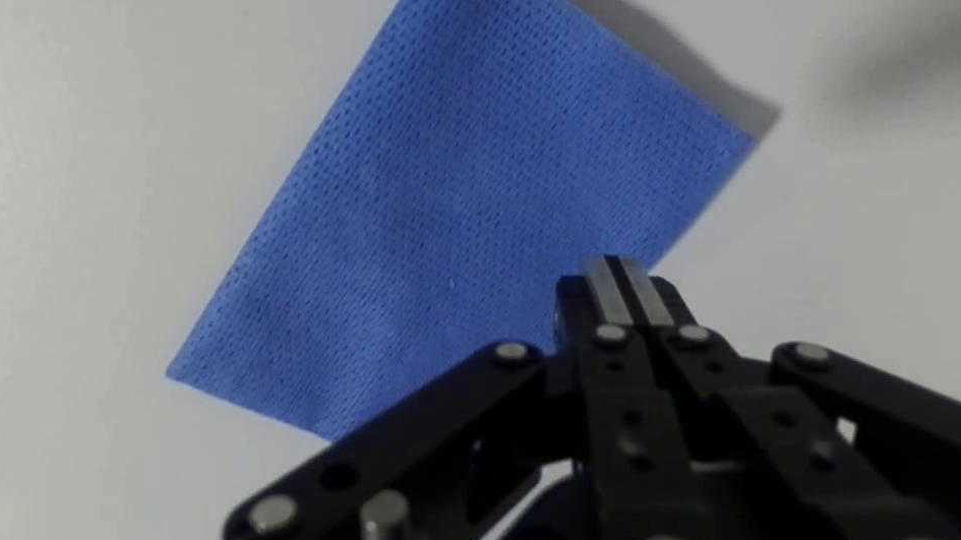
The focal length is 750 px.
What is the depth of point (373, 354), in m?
0.279
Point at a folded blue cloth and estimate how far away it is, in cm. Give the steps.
Location: (444, 179)
Edges: (307, 430), (628, 1)
Size in the image = √((628 - 307)² + (430 - 1)²) = 536 px
Physical size ≈ 19.8 cm
Distance from the camera = focal length · physical size / size in the image = 750 · 19.8 / 536 = 27.7 cm
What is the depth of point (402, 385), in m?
0.286
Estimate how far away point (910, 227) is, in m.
0.301
